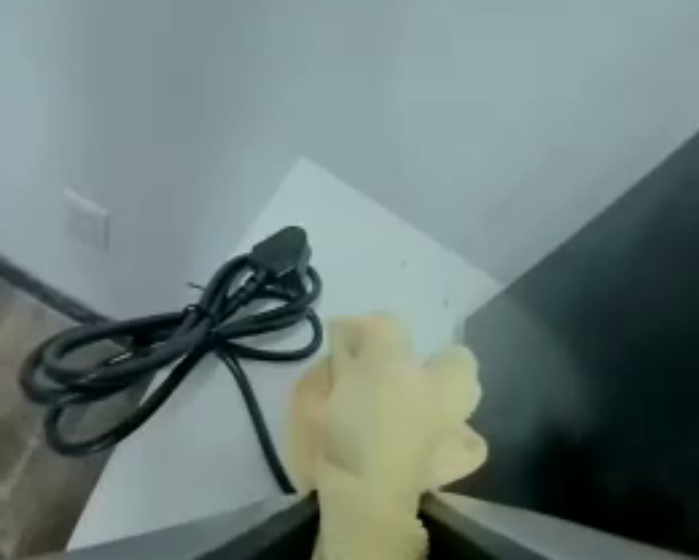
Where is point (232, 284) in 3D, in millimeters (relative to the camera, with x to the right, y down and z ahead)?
(-66, 2, 225)

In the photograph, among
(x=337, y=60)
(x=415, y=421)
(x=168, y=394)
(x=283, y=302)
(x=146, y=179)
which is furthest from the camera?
(x=146, y=179)

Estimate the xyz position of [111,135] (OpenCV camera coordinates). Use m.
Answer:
(-0.325, -0.199, 0.502)

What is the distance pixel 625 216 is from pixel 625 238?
0.052ft

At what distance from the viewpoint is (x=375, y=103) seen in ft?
1.320

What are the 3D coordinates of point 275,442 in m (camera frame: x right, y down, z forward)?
(-0.038, 0.083, 0.197)

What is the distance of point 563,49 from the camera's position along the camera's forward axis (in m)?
0.323

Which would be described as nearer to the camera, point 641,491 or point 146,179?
point 641,491

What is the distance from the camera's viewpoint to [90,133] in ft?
1.659

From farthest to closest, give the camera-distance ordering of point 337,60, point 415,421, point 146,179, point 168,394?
1. point 146,179
2. point 337,60
3. point 168,394
4. point 415,421

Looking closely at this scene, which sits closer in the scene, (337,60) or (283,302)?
(283,302)

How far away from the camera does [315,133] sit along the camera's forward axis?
1.441 feet

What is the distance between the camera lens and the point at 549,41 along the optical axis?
32.1cm

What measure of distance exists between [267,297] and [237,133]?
30.4 centimetres

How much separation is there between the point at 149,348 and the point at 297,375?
84mm

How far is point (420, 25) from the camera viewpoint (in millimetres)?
342

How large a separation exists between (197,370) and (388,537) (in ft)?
0.462

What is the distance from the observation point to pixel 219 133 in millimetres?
466

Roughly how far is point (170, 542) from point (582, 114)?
0.449m

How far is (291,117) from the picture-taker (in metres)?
0.432

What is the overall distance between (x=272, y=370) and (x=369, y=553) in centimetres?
14.3

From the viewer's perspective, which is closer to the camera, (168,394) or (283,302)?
(168,394)

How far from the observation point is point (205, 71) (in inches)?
16.40
